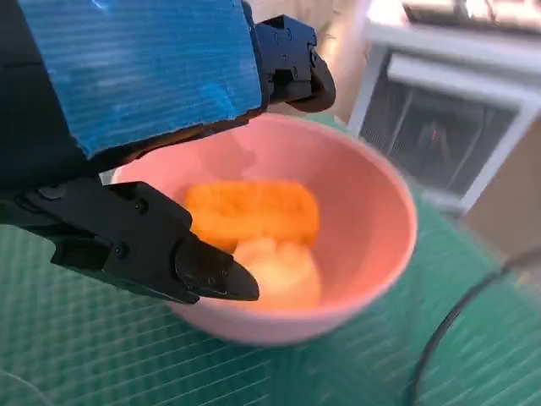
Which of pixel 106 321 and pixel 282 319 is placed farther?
pixel 106 321

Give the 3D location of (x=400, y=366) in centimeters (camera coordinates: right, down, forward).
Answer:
(9.4, 11.6, 23.6)

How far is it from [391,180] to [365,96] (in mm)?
995

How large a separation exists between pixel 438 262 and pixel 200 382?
0.24 metres

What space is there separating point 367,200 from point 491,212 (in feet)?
4.48

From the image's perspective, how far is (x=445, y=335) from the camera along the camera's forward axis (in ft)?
0.85

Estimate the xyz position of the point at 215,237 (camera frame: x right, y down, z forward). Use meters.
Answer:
(-0.040, 0.024, 0.246)

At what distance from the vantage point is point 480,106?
105.0 cm

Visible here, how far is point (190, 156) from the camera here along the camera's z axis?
0.28 meters

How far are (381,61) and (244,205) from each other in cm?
97.6

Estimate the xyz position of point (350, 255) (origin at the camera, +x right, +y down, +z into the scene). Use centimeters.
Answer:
(6.3, 3.9, 25.8)

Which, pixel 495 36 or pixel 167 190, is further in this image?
pixel 495 36

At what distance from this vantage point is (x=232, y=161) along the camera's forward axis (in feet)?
0.98

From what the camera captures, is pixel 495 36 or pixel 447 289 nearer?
pixel 447 289

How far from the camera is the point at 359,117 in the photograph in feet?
3.92

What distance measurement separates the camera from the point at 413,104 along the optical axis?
113.0cm

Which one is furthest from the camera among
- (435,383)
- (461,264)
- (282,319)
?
(461,264)

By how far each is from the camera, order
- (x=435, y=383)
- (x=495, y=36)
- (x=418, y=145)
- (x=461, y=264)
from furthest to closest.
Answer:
(x=418, y=145), (x=495, y=36), (x=461, y=264), (x=435, y=383)

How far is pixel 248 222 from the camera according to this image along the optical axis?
0.26 meters

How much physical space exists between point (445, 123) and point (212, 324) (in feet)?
3.94

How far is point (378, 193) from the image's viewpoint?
10.00 inches

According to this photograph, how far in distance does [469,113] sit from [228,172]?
1073 millimetres

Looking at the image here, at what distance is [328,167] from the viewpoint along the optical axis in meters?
0.29
